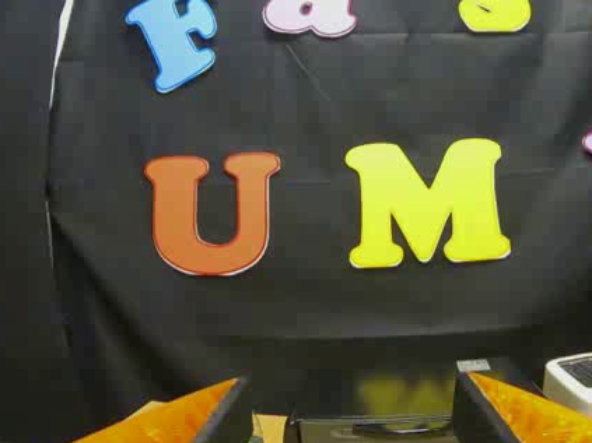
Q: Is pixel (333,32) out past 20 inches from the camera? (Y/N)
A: Y
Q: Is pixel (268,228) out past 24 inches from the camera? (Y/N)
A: Y
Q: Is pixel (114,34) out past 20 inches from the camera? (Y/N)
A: Y
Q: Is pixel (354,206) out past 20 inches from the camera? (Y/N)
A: Y
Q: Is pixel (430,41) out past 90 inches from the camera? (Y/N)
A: N
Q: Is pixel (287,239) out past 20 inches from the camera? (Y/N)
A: Y
